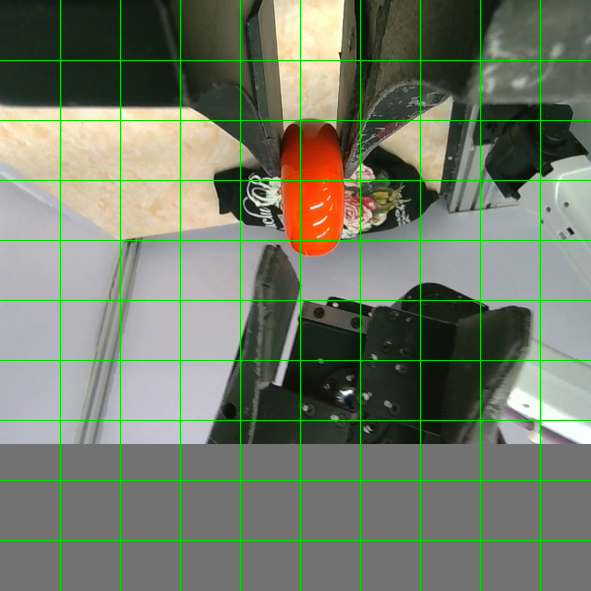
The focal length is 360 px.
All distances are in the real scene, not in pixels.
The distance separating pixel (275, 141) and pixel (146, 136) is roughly 20 inches.
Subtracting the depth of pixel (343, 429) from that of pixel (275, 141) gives -2 inches.
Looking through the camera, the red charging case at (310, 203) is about 4 inches away.
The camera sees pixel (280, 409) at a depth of 7 inches.
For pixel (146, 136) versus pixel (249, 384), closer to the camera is pixel (249, 384).
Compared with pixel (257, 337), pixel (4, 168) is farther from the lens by 19 inches.
